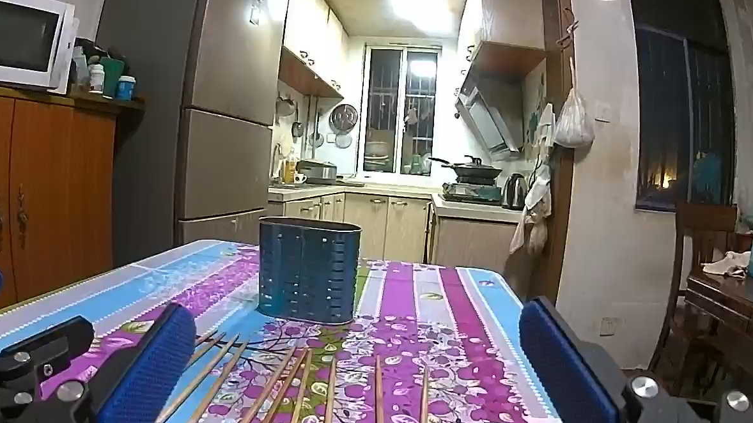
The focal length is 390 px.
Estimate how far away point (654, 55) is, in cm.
147.3
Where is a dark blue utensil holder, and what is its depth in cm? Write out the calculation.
Location: (308, 260)
Endpoints: (259, 266), (355, 275)
Span in pixels = sqrt((355 - 259)^2 + (275 - 266)^2) = 96 px
Actual span: about 14.0 cm
Depth = focal length * actual span / span in pixels = 390 * 14.0 / 96 = 56.9 cm
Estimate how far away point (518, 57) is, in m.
1.963
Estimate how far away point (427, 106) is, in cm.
389.7
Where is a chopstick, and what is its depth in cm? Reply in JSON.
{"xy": [297, 407], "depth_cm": 32.4}
